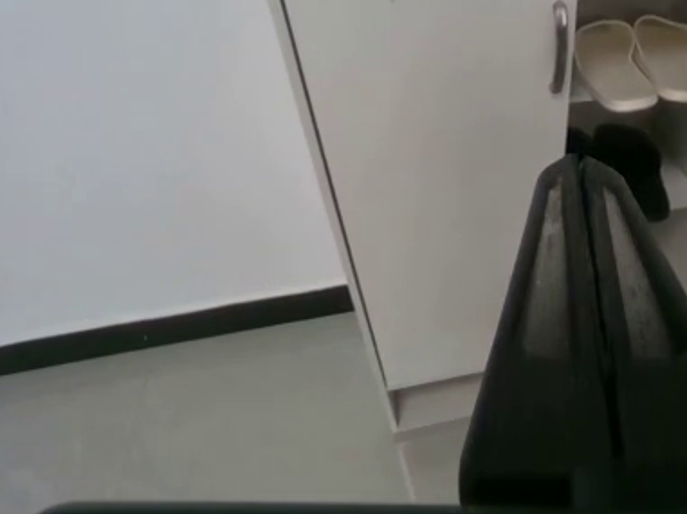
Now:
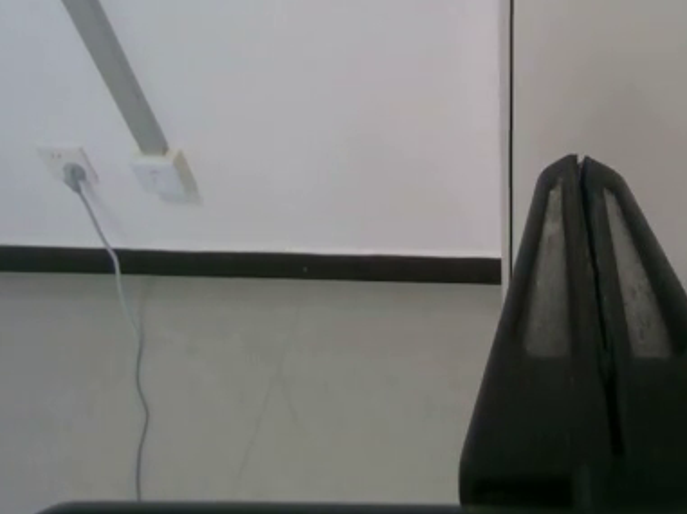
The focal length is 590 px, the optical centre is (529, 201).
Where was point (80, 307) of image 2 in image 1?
out of view
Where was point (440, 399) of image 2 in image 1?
[322, 442]
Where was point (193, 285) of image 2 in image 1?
[5, 384]
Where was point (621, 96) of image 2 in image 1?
[428, 104]
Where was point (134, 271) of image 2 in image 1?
out of view
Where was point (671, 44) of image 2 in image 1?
[467, 45]
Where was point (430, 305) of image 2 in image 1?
[295, 346]
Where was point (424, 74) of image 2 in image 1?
[233, 106]
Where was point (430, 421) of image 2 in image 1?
[313, 468]
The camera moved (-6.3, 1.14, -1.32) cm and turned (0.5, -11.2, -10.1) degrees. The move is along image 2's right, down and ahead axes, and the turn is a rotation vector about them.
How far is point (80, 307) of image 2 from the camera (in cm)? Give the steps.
Same point in image 1: out of view, so can't triangulate
Depth ~ 120.2 cm
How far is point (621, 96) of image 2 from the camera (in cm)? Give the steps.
Same point in image 1: (428, 104)
Lens distortion: small
Corrected for the turn = (428, 104) rotated by (-0.5, 11.2, 10.1) degrees = (562, 104)
Disparity in x = 562 - 621 = -59 px
Pixels from centre = 562 - 529 = 33 px
Depth = (focal length * move right - pixels from centre * move ahead) / disparity = (590 * (-6.3) - 33 * (-1.32)) / (-59) = (-3717 - (-43.56)) / (-59) = -3673.44 / (-59) = 62.3 cm
